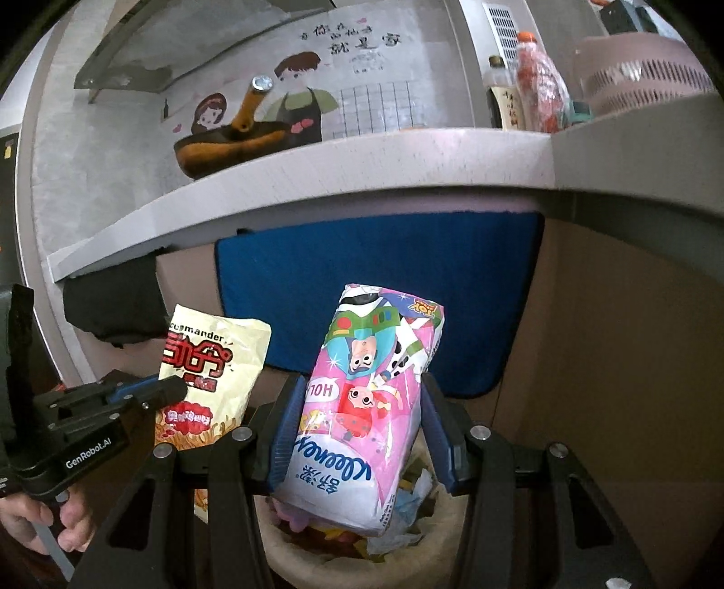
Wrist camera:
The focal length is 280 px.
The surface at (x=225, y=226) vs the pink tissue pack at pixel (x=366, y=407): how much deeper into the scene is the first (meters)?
Around 0.215 meters
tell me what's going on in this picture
a gripper is holding a pink kleenex pack above a round bin, while a hand-held gripper on the left holds a yellow snack bag, with a curved-looking shelf and a cartoon wall decoration behind.
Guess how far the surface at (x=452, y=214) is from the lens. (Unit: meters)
Around 0.242 meters
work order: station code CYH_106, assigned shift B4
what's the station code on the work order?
the station code is CYH_106.
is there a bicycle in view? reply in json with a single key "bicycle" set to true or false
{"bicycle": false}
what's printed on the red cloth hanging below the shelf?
the cloth is blue, and looks plain
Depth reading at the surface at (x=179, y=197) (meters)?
Around 0.275 meters
